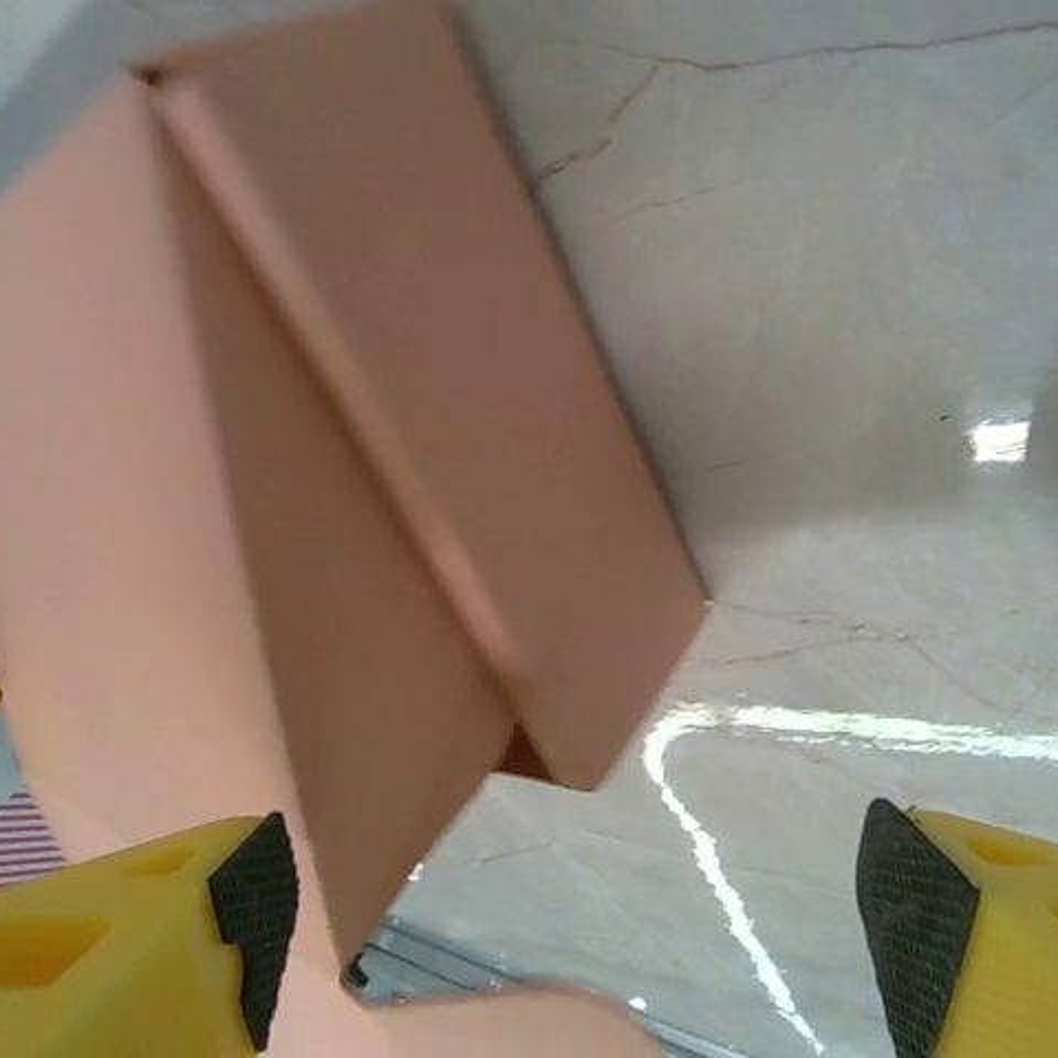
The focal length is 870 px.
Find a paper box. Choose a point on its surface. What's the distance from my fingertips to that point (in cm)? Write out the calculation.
Where the fingertips would meet: pixel (576, 858), depth ≈ 9.3 cm
Paper box: pixel (311, 530), depth ≈ 10.3 cm
Ahead = object depth − fingertip depth = 10.3 − 9.3 = 1.0 cm
Right of the fingertips ≈ -3.1 cm
Down from the fingertips ≈ -3.5 cm
Total distance = √(ahead² + right² + down²) = √(1.0² + (-3.1)² + (-3.5)²) = 4.8 cm
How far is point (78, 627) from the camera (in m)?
0.14
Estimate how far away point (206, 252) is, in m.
0.09
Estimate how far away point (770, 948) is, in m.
0.21
